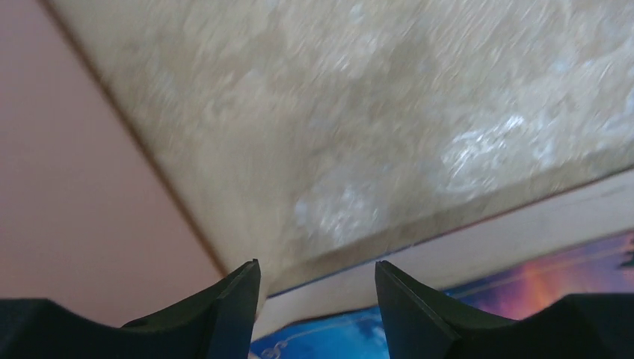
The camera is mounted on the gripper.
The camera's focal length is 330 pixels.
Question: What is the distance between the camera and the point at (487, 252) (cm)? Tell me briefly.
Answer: The distance from the camera to the point at (487, 252) is 16.0cm.

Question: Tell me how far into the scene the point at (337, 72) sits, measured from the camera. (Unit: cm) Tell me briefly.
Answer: Measured from the camera, the point at (337, 72) is 14.3cm away.

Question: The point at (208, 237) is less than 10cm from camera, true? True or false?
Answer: False.

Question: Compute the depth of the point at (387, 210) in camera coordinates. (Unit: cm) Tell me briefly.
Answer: Measured from the camera, the point at (387, 210) is 16.7cm away.

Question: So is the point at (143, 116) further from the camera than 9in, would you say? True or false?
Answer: False.

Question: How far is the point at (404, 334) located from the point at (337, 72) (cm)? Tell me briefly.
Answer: The point at (404, 334) and the point at (337, 72) sit about 10.6cm from each other.

